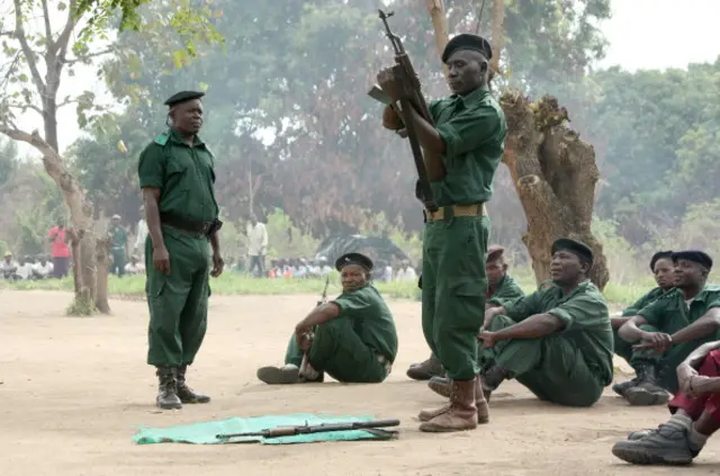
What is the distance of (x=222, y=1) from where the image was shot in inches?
1860

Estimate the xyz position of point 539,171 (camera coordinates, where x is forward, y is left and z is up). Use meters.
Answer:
(10.77, -1.55, 0.57)

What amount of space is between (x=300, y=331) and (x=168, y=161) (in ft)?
5.46

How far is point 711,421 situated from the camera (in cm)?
523

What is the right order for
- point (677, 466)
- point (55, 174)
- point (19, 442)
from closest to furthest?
point (677, 466), point (19, 442), point (55, 174)

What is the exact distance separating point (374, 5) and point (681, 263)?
41.9 meters

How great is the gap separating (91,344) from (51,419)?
6.16 m

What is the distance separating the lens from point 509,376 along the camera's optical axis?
25.2 feet

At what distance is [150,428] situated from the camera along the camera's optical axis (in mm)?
6719

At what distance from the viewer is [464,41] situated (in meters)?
6.61

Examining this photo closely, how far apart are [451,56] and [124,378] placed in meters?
4.63

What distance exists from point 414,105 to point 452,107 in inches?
18.4

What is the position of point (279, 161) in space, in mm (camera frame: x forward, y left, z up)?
(46625, 3001, 2855)

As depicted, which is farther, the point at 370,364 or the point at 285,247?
the point at 285,247

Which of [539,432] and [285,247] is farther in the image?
[285,247]

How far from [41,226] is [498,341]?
38.2 meters

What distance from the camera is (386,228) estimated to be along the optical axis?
46562mm

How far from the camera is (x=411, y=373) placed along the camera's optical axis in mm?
9414

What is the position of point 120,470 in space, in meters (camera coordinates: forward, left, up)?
(5.27, 1.01, -0.98)

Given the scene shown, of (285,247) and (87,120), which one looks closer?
(87,120)

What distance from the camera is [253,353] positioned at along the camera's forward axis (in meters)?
12.8

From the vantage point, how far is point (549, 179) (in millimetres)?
10938

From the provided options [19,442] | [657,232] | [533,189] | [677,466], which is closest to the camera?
[677,466]
